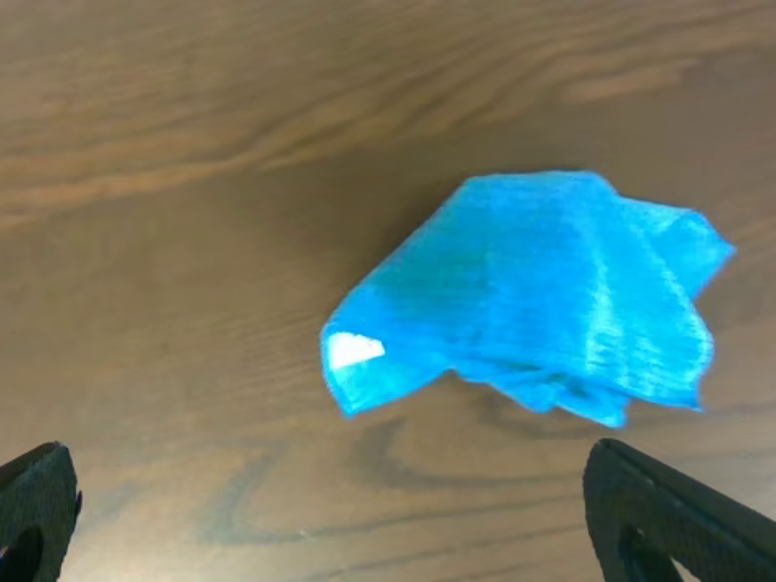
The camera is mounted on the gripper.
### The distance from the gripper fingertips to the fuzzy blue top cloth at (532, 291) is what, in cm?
24.6 centimeters

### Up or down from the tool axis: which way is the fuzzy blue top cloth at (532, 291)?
down

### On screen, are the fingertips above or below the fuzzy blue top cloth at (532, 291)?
below

